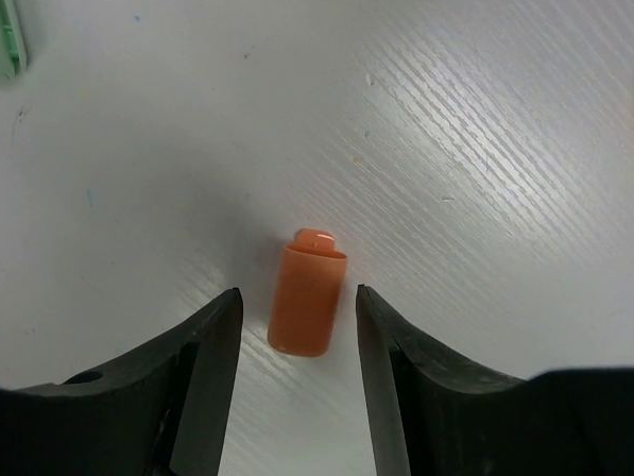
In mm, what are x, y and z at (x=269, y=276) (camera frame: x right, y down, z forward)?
(-18, 15, 161)

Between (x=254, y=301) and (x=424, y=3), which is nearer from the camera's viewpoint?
(x=424, y=3)

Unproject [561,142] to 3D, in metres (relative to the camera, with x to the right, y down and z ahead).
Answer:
(0.089, -0.035, 0.154)

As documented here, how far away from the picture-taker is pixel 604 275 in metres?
0.166

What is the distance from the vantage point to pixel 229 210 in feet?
0.508

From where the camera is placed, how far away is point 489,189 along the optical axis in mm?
157

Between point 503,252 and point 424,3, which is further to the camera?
point 503,252

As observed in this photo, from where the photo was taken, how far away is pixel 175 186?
0.152 m

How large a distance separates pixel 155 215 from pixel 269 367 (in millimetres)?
75

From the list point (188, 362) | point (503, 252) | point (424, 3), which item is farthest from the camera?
point (503, 252)

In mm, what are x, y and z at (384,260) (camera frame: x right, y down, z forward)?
(26, 9, 161)

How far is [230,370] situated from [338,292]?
0.173ft

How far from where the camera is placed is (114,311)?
0.162m

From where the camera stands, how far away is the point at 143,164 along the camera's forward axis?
0.493ft

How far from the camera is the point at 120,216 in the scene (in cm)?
15.4

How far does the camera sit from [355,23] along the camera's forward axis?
142 millimetres

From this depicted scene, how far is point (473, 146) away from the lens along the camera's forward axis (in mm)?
153

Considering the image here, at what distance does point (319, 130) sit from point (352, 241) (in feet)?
0.140

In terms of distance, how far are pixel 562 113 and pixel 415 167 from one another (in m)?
0.056

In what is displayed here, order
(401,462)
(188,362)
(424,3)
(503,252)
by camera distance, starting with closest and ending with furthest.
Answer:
(401,462) < (188,362) < (424,3) < (503,252)

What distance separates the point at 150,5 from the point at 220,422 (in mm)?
132

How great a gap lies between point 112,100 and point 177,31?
0.033 metres

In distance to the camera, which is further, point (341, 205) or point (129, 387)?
point (341, 205)
